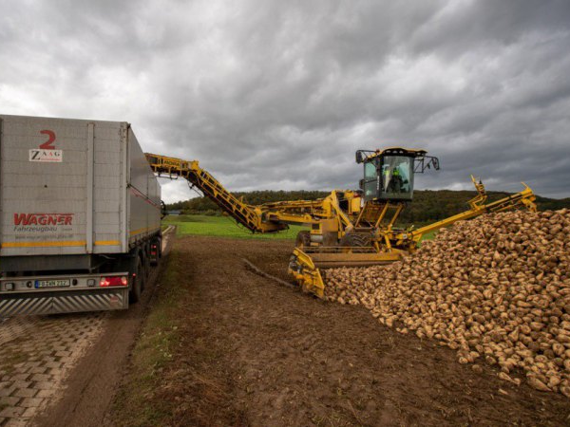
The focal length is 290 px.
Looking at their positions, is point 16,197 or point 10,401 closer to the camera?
point 10,401

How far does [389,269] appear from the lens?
751 centimetres

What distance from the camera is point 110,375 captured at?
3.72 m

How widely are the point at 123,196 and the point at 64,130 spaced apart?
1.48 meters

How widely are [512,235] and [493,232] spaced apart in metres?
0.44

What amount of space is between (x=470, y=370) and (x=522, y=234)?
11.1 feet

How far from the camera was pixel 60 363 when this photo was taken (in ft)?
12.8

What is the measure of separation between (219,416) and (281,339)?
2.11m

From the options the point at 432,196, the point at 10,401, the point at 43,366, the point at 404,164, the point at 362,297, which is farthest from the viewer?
the point at 432,196

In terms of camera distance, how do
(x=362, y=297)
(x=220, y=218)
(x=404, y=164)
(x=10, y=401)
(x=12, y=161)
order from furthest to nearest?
(x=220, y=218) → (x=404, y=164) → (x=362, y=297) → (x=12, y=161) → (x=10, y=401)

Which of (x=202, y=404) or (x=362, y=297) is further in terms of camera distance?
(x=362, y=297)

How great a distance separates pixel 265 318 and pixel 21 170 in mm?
5183

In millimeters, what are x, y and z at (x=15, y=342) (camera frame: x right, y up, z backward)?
(-4399, -2102, -4498)

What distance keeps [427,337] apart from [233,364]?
329 centimetres

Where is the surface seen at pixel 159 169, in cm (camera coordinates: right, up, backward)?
(-564, 196, -1265)

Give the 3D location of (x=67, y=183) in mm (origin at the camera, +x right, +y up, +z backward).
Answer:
(-3835, 525, -4914)

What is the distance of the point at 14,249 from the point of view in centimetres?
467

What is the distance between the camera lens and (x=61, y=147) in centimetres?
488

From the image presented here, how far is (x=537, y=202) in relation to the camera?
1013cm

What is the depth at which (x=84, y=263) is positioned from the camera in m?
5.04

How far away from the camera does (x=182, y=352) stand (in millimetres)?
4222

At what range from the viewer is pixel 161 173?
12812 millimetres

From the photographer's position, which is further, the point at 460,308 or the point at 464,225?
the point at 464,225
